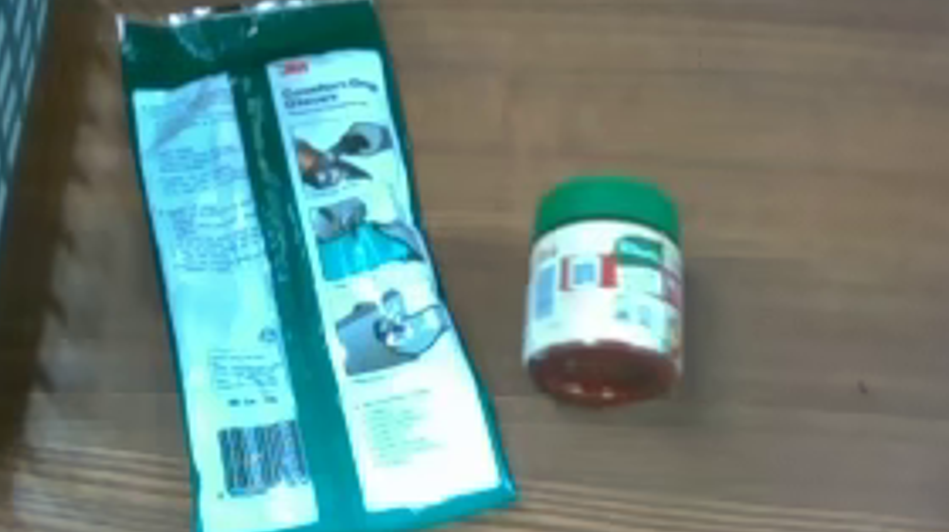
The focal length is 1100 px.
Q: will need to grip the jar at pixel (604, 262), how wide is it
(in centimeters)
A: Maybe 6.3 cm.
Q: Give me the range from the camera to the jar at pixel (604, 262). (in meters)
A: Close to 0.459 m.
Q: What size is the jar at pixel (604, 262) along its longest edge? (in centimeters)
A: About 9.9 cm.
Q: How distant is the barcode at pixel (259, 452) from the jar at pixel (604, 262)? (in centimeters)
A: Somewhere around 16.6 cm.
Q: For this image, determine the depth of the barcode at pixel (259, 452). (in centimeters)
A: The depth is 47.2 cm.
